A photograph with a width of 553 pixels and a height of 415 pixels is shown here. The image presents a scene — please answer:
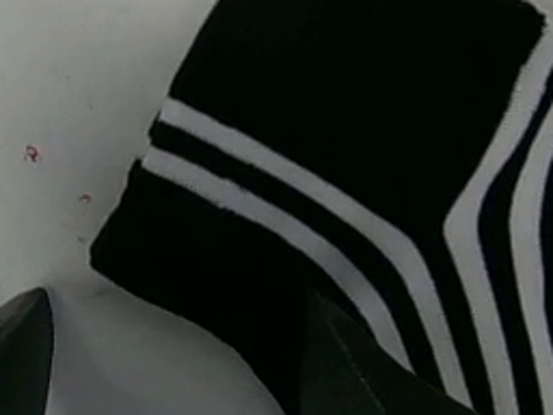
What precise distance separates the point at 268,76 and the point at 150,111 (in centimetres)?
2.1

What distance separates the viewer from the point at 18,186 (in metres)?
0.14

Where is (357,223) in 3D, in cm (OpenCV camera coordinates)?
(1.4, 0.3, 15.1)

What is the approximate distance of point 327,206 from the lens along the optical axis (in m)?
0.15

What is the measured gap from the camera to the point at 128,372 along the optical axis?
0.511ft

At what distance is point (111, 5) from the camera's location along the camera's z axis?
135 mm

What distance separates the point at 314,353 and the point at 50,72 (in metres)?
0.06

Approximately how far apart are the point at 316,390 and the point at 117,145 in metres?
0.05

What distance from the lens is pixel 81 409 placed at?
0.16m

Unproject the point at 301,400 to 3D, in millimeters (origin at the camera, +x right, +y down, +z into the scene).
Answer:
(4, 35, 155)

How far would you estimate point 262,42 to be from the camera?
0.14m

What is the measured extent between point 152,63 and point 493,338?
8.2cm

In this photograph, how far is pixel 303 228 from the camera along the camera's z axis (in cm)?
15.0

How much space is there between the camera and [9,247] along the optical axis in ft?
0.47

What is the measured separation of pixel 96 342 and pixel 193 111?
4.6 centimetres

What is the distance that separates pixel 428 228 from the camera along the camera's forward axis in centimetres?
15.4

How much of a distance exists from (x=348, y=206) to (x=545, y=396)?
5.8cm

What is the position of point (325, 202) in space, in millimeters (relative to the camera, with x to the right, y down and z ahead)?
(8, -1, 149)
